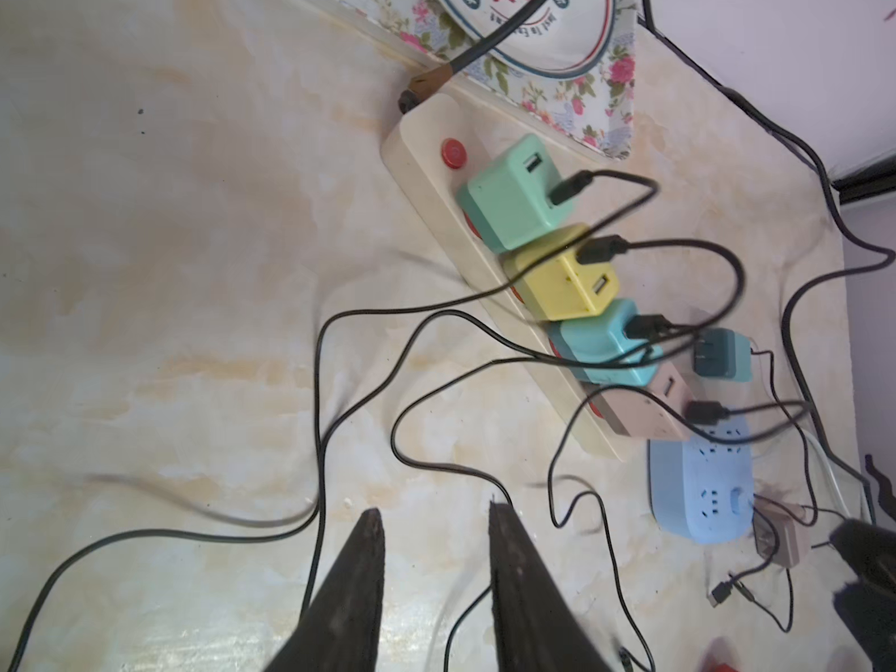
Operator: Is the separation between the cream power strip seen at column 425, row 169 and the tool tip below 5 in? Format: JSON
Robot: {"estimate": false}
